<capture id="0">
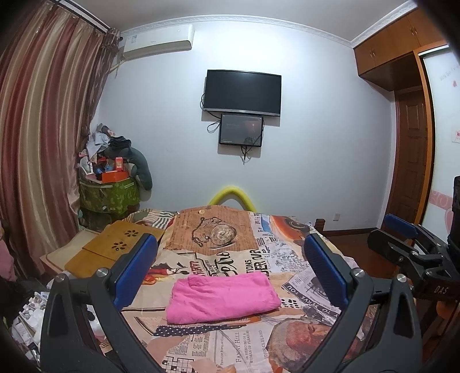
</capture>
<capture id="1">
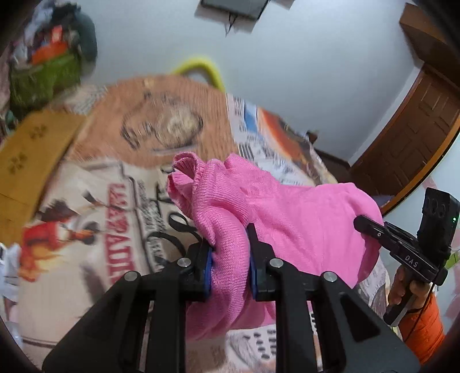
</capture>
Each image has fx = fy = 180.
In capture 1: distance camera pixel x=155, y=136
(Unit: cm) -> 40.6 centimetres
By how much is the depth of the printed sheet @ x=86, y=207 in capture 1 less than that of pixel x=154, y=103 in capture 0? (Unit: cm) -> 130.2 centimetres
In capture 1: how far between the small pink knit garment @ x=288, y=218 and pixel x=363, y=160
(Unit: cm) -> 231.4 centimetres
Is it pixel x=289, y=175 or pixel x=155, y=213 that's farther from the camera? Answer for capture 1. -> pixel x=289, y=175
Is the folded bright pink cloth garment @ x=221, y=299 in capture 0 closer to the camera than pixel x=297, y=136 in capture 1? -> yes
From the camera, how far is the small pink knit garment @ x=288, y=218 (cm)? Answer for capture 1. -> 13.8 centimetres
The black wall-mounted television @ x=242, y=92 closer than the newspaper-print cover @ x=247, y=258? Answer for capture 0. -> no
